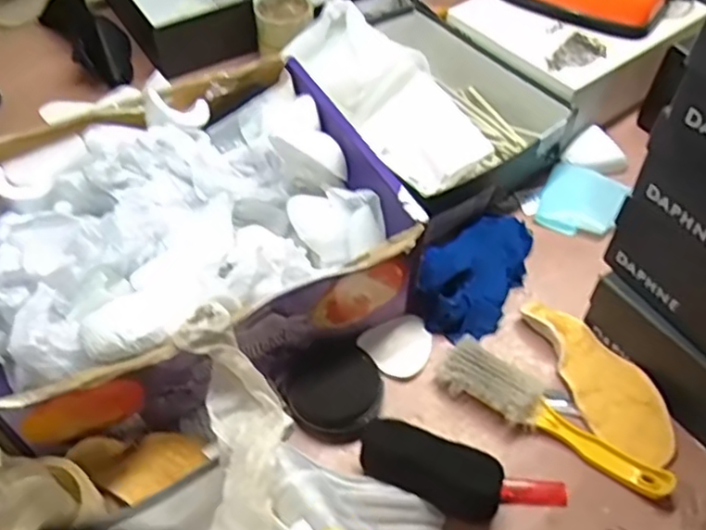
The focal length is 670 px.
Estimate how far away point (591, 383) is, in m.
0.668
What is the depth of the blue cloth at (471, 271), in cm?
75.5
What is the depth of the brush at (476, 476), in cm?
59.5
